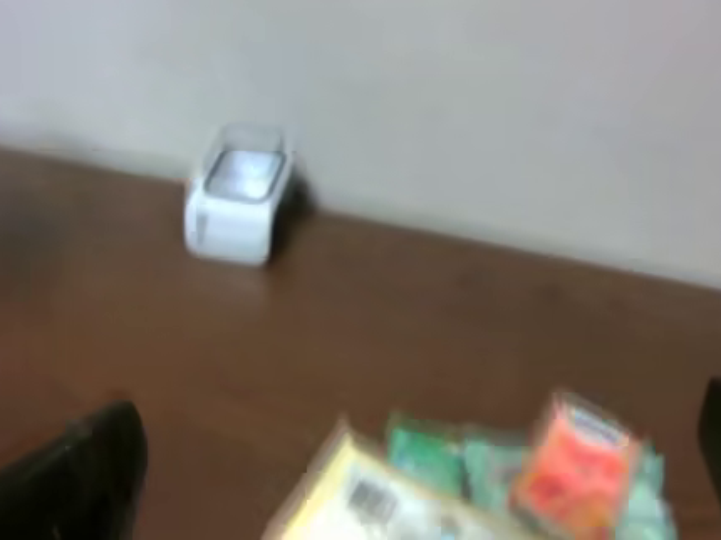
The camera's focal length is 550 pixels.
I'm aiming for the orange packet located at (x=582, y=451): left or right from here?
Right, as far as I can tell.

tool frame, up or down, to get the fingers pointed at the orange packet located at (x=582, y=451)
Shift down.

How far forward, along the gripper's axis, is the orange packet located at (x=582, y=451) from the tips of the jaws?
Around 6.2 inches forward.

